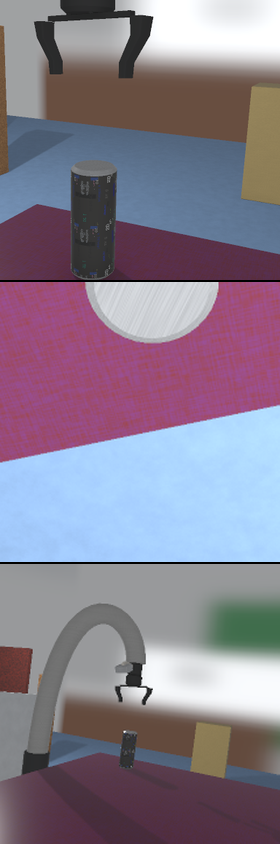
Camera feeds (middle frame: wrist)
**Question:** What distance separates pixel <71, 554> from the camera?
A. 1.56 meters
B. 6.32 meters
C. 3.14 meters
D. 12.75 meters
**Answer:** A

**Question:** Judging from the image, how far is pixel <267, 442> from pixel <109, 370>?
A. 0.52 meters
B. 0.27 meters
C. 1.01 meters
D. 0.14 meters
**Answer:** C

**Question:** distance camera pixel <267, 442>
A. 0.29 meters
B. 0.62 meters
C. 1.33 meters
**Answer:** C

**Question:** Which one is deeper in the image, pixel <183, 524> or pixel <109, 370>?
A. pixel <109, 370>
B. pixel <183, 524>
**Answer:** B

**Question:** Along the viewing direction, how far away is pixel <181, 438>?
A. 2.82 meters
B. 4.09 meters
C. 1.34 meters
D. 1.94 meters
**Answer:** C

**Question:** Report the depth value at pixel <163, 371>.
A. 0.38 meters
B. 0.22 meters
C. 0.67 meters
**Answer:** A

